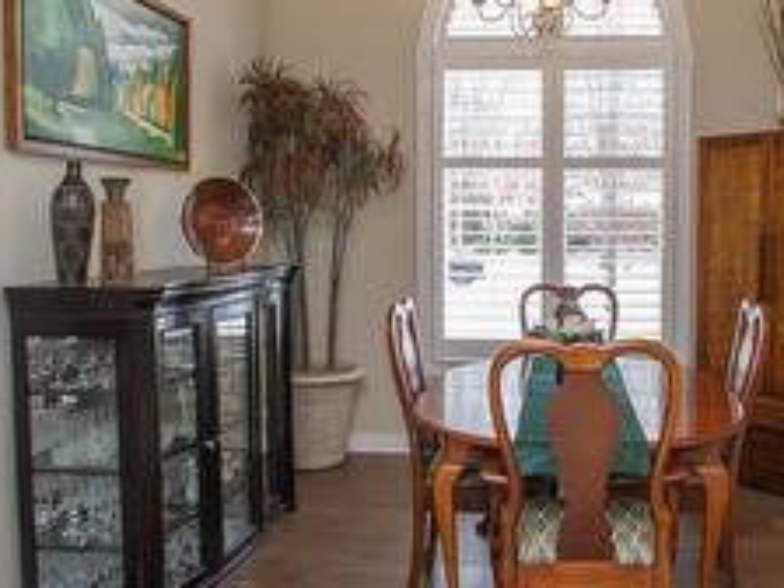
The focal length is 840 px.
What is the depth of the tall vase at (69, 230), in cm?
260.2
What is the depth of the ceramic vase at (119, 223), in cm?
285.7
